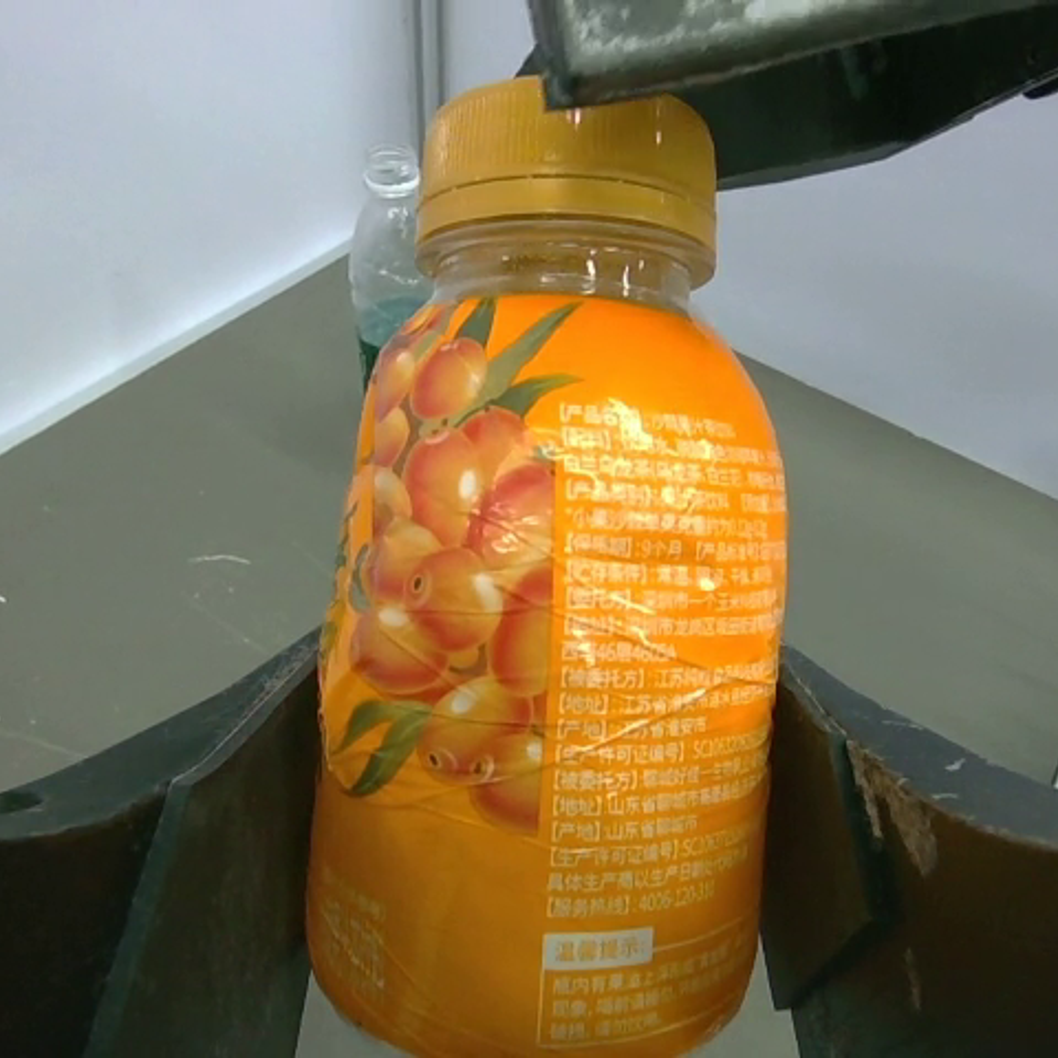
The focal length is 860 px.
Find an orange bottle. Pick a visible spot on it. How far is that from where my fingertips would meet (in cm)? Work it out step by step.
Where the fingertips would meet: at (537, 641), depth ~ 14.9 cm
Orange bottle: at (552, 649), depth ~ 8.8 cm
Forward = object depth - fingertip depth = 8.8 - 14.9 = -6.1 cm
Right of the fingertips ~ 0.1 cm
Down from the fingertips ~ -0.7 cm
Straight-line distance = sqrt(forward**2 + right**2 + down**2) = sqrt((-6.1)**2 + 0.1**2 + (-0.7)**2) = 6.1 cm
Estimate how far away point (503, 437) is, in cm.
9.1
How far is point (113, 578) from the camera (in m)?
0.563
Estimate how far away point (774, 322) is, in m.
0.761
